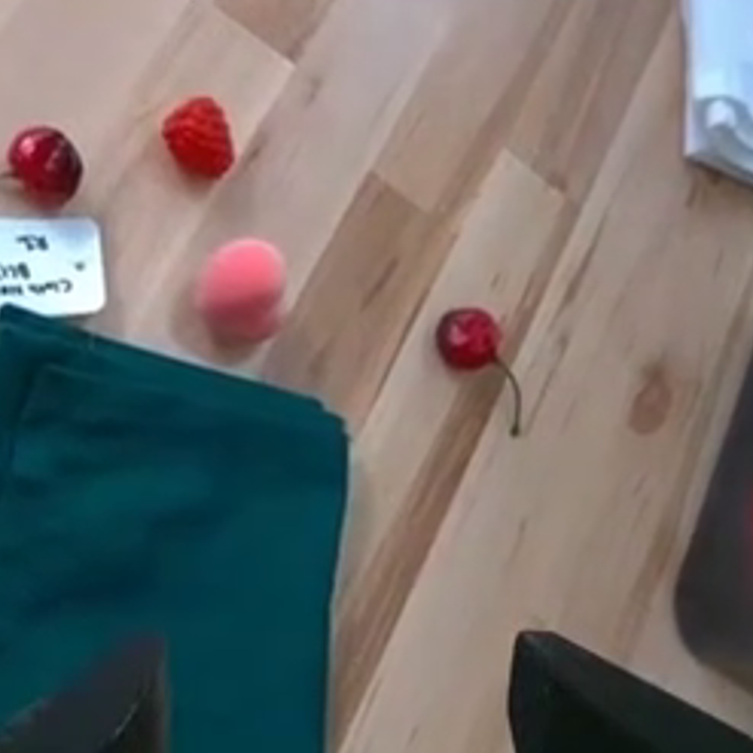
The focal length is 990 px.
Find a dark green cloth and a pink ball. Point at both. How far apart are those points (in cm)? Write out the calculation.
Dark green cloth: at (153, 519), depth ≈ 31.8 cm
Pink ball: at (248, 285), depth ≈ 32.4 cm
Gap across the image ≈ 8.3 cm
Depth gap = 32.4 − 31.8 = 0.6 cm
Distance = √(gap across the image² + depth gap²) = √(8.3² + 0.6²) = 8.3 cm
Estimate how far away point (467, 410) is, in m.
0.381
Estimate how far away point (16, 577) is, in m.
0.297
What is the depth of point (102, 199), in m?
0.339
